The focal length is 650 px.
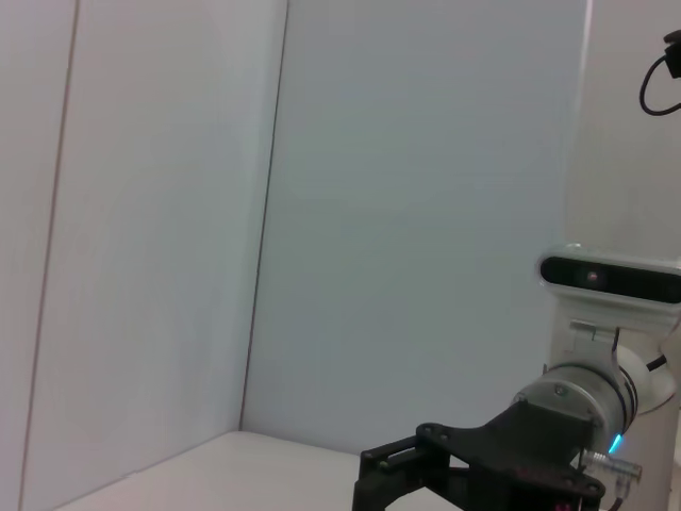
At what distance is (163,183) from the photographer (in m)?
0.68

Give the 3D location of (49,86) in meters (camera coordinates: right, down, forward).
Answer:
(-0.227, -0.137, 0.523)

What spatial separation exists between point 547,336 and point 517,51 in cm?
34.7

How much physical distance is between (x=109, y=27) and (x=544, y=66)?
496 mm

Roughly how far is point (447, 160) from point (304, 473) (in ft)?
1.38

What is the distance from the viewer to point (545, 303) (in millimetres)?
780

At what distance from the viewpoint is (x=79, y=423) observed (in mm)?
599

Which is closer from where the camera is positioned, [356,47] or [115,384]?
[115,384]

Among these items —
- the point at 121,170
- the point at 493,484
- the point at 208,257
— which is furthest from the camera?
the point at 208,257

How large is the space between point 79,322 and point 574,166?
22.74 inches

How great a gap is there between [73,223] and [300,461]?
1.339 feet

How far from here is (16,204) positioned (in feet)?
1.66

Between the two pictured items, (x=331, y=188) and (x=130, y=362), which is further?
(x=331, y=188)

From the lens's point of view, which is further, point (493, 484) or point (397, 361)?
point (397, 361)

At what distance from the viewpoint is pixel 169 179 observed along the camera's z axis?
2.274 feet

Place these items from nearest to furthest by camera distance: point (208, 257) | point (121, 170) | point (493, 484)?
1. point (493, 484)
2. point (121, 170)
3. point (208, 257)

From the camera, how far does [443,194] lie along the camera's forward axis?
32.36 inches

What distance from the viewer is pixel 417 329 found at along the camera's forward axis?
83.0 centimetres

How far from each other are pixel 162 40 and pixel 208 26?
0.302 ft

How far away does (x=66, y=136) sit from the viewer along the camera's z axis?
0.55 metres

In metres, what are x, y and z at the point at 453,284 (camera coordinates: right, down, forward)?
(0.151, 0.033, 0.815)

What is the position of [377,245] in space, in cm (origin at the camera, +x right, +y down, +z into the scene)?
(5.8, -1.7, 85.0)

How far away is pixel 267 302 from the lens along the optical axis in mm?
901
